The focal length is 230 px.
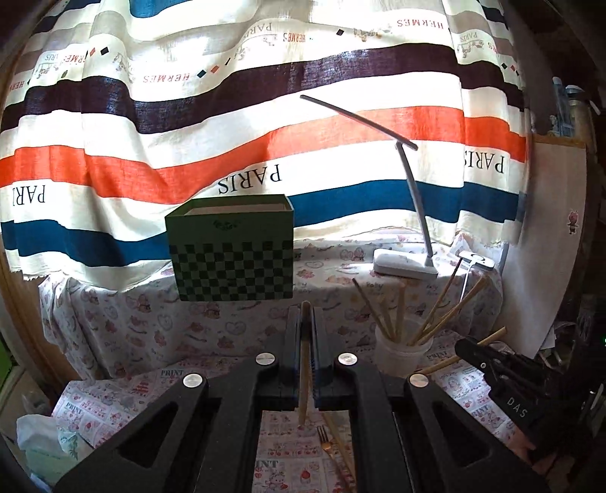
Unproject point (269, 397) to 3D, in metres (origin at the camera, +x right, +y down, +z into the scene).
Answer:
(-0.011, 0.048, 0.066)

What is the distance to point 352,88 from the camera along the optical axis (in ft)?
1.12

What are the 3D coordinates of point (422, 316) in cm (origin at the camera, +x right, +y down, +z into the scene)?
(25.8, 13.6, 43.7)

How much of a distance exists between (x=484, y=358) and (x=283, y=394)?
0.18m

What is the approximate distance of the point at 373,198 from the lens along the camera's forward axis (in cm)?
44.5

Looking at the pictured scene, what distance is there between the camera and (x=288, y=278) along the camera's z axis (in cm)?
32.8

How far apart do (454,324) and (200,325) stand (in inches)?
22.34

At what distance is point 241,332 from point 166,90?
44.4 cm

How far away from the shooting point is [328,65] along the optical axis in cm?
33.4

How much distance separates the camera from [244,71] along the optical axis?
0.824ft

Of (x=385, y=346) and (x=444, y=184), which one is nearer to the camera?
(x=385, y=346)

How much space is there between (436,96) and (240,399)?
44.7 centimetres

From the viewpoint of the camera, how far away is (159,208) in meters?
0.32

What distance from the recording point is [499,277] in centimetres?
42.4

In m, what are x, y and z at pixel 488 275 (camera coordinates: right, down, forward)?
(0.437, 0.053, 0.415)

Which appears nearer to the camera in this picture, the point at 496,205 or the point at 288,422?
the point at 288,422

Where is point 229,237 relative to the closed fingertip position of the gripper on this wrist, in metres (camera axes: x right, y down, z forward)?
(-0.093, -0.055, 0.159)

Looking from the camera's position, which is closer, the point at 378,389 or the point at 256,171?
the point at 378,389

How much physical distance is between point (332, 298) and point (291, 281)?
0.292 ft

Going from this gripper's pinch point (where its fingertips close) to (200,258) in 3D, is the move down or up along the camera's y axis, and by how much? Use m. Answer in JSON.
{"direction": "up", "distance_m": 0.028}

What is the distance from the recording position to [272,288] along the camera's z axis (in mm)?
331

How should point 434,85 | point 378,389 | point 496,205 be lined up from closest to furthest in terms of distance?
point 378,389 < point 434,85 < point 496,205

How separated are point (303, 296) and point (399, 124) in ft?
1.16

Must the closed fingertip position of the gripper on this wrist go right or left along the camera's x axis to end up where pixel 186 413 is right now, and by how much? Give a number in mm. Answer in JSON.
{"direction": "left", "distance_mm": 33}

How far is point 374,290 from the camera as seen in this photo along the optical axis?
1.270 feet

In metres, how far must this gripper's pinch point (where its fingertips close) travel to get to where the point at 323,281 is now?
0.26

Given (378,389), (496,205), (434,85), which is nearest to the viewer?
(378,389)
